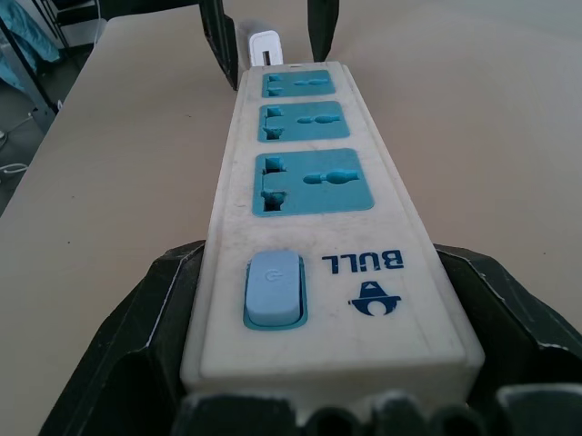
Would you mind estimating how wide the pale blue rounded switch @ (274, 279) is? Give it in m. -> About 0.011 m
What distance separates the power strip @ (328, 306) from the pale blue rounded switch @ (274, 279)? Give it in m. -> About 0.012 m
How far away from the viewer does the pale blue rounded switch @ (274, 279) sit? Give it in m. -> About 0.072 m
